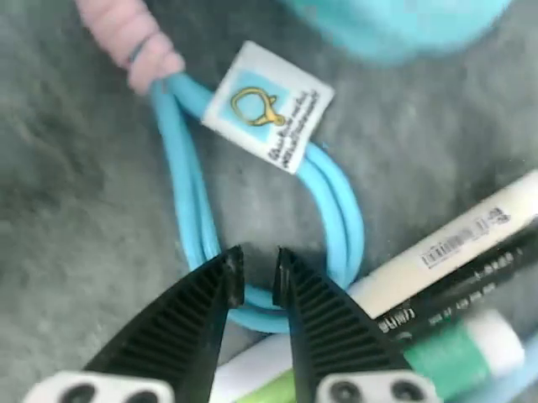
The white tag at column 267, row 105: how wide? (in centimetres)

About 2.9 cm.

Roughly how far is the pink sleeve at column 122, row 25 from the white tag at column 267, row 105 in the actual scene? (in centimetres)

About 4.3 cm.

Tell me the distance from the viewpoint to the pink sleeve. (in centimetres)

About 9.9 cm.

In this picture, how far from the camera is the white tag at column 267, row 105? (in centimetres)

About 10.8 cm.

